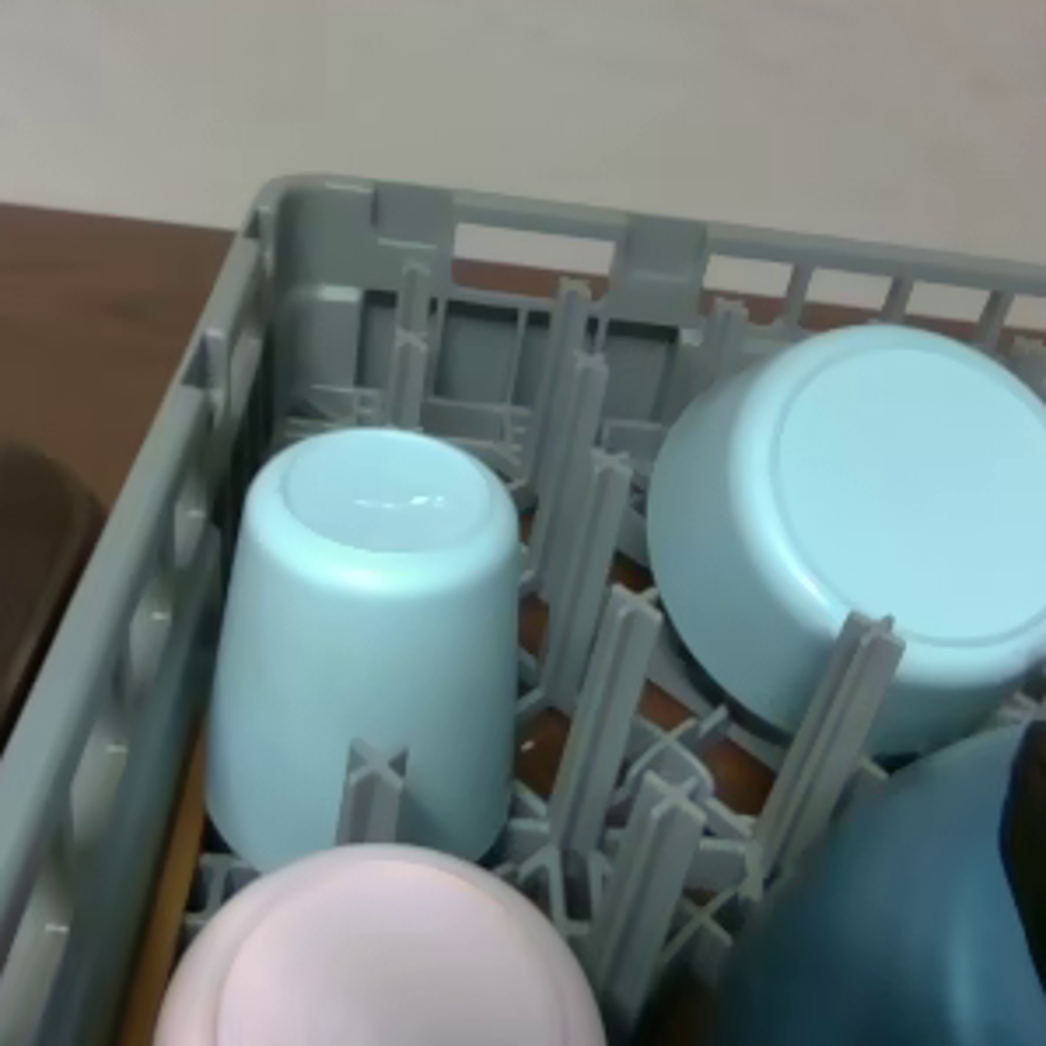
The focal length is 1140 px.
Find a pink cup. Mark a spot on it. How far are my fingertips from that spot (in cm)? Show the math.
Where the fingertips would meet: at (424, 827), depth ≈ 9.5 cm
Pink cup: at (386, 970), depth ≈ 14.6 cm
Forward = object depth − fingertip depth = 14.6 − 9.5 = 5.1 cm
Right of the fingertips ≈ -0.5 cm
Down from the fingertips ≈ 3.8 cm
Total distance = √(forward² + right² + down²) = √(5.1² + (-0.5)² + 3.8²) = 6.4 cm
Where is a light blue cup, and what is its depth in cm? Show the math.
Position in the image: (358, 627)
Edge pixels: (221, 645), (511, 654)
Span in pixels = √((511 − 221)² + (654 − 645)²) = 290 px
Physical span ≈ 6.0 cm
Depth = focal length × physical span ÷ span in pixels = 1140 × 6.0 ÷ 290 = 23.6 cm
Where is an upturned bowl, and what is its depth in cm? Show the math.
Position in the image: (883, 526)
Edge pixels: (714, 678), (1023, 384)
Span in pixels = √((1023 − 714)² + (678 − 384)²) = 427 px
Physical span ≈ 11.3 cm
Depth = focal length × physical span ÷ span in pixels = 1140 × 11.3 ÷ 427 = 30.2 cm
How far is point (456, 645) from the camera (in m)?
0.225
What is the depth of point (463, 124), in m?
0.582
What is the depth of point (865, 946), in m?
0.191
